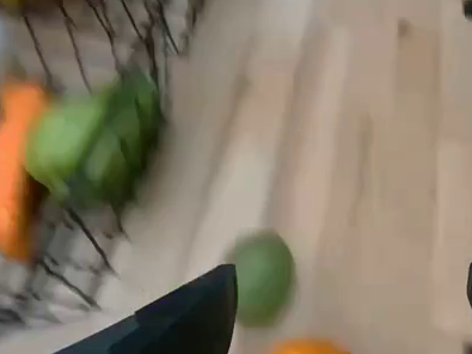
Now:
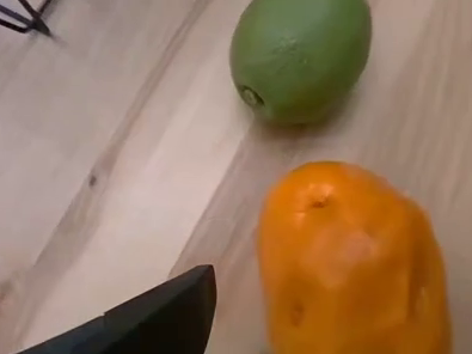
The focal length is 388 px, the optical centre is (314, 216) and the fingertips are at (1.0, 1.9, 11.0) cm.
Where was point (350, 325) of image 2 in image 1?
out of view
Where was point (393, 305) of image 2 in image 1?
out of view
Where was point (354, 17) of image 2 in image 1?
[276, 258]
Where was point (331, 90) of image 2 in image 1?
[277, 296]
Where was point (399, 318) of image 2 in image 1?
out of view
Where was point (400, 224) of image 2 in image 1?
out of view
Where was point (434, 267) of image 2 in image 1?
out of view
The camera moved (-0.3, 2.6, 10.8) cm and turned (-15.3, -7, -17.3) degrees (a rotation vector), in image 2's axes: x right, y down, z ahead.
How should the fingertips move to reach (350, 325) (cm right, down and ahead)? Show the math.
Same point in image 1: out of view, so can't triangulate
Depth ≈ 10.3 cm
Right of the camera = (x - centre x) × depth / focal length = (350 - 314) × 10.3 / 388 = 1.0 cm
Down from the camera = (y - centre y) × depth / focal length = (325 - 216) × 10.3 / 388 = 2.9 cm
From the fingertips = (right, down, depth) - fingertips = (1.0, 2.9, 10.3) - (1.0, 1.9, 11.0) = (0.0, 1.0, -0.7) cm
Would closing now pinch that exact spot? yes
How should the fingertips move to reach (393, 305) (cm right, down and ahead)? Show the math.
Same point in image 1: out of view, so can't triangulate
Depth ≈ 10.5 cm
Right of the camera = (x - centre x) × depth / focal length = (393 - 314) × 10.5 / 388 = 2.1 cm
Down from the camera = (y - centre y) × depth / focal length = (305 - 216) × 10.5 / 388 = 2.4 cm
From the fingertips = (right, down, depth) - fingertips = (2.1, 2.4, 10.5) - (1.0, 1.9, 11.0) = (1.1, 0.5, -0.5) cm
Would closing now pinch that exact spot? yes
